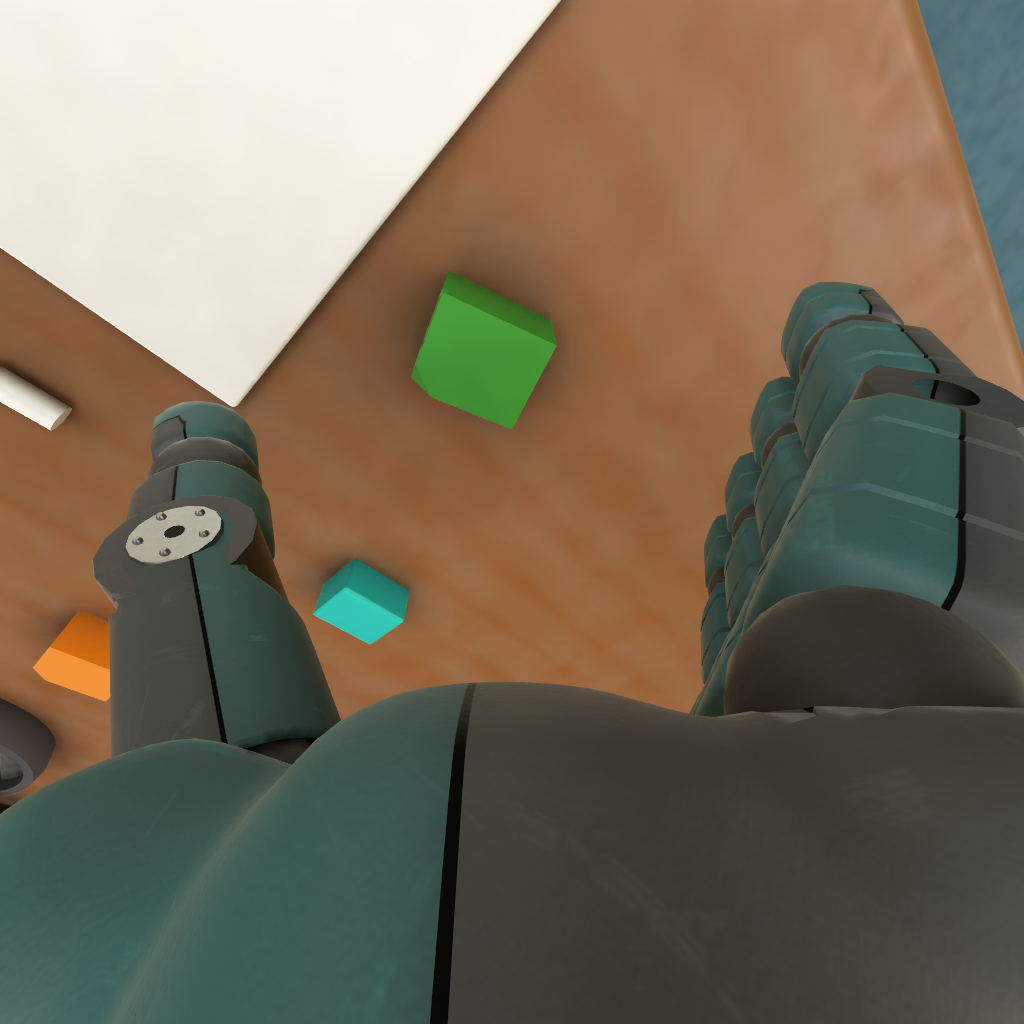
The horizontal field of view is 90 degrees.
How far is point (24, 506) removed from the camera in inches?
12.83

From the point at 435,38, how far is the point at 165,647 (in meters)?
0.22

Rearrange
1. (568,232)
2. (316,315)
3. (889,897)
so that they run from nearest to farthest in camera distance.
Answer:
1. (889,897)
2. (568,232)
3. (316,315)

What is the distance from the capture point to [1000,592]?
0.05 metres

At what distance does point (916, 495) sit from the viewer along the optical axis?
0.198ft

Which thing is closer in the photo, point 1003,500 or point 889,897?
point 889,897

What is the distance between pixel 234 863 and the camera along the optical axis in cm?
3.0

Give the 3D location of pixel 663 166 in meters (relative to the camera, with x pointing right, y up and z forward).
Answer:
(0.065, 0.148, 0.218)

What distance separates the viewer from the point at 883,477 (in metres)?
0.06

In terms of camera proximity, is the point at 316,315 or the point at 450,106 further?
the point at 316,315

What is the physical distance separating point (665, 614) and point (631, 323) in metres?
0.24

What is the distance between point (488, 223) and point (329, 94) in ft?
0.25

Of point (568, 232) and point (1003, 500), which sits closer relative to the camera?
point (1003, 500)

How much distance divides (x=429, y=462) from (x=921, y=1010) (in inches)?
11.81

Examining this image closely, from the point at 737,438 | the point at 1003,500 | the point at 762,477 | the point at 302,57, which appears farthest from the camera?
the point at 737,438

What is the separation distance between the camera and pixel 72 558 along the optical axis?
356 millimetres

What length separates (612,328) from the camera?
10.30 inches

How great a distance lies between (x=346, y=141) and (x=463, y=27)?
0.06 metres

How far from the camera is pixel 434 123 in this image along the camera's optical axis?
0.20 m

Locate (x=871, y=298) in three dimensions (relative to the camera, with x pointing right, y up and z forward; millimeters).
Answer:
(91, 54, 129)

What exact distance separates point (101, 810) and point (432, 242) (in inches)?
9.56

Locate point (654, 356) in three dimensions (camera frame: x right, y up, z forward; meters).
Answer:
(0.076, 0.083, 0.272)

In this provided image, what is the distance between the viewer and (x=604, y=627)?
41.8cm
